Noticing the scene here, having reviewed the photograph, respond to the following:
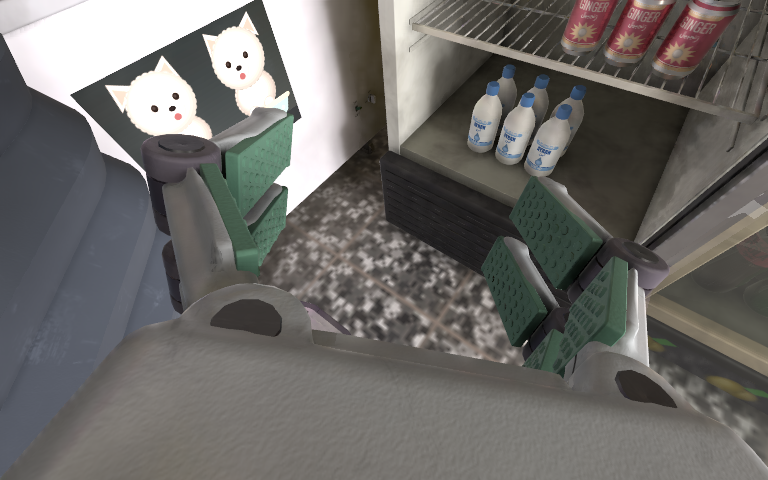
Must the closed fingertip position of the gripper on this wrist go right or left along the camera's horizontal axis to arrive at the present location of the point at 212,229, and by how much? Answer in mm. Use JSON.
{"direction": "left", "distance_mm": 36}

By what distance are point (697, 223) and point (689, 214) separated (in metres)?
0.02

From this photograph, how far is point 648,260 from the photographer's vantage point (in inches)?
3.24

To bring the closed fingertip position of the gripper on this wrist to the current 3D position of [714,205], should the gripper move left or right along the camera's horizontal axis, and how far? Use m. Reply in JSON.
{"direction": "right", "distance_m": 0.481}

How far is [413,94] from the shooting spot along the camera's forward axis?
2.866 ft

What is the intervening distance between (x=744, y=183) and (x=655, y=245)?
178 millimetres

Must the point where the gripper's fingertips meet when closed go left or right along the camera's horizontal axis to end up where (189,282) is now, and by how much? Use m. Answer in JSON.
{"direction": "left", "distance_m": 0.037}

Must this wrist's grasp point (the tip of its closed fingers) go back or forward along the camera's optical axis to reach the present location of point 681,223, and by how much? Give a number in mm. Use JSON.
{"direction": "forward", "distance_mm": 396}

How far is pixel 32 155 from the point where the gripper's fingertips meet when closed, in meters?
0.20

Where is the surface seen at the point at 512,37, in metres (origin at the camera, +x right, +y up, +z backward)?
(0.475, 0.748, -1.160)

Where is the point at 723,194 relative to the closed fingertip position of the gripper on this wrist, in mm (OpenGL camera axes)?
(479, 53, -320)

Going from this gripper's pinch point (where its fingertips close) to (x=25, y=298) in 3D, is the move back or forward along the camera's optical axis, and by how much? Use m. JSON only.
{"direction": "forward", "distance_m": 0.019}

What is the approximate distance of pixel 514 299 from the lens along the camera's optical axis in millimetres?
120

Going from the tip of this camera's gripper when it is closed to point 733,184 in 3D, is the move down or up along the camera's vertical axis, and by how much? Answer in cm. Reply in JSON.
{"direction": "up", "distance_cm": 6.5}

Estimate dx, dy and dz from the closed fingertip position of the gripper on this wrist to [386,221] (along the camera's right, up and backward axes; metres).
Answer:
(0.003, 0.062, -1.132)

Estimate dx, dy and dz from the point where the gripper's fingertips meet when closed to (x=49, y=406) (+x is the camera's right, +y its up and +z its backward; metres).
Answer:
(-0.168, -0.093, -0.023)

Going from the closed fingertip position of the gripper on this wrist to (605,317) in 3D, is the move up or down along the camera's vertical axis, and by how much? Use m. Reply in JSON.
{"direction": "down", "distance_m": 0.027}

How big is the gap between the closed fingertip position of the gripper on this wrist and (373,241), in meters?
1.09

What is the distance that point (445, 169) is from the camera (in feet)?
2.96
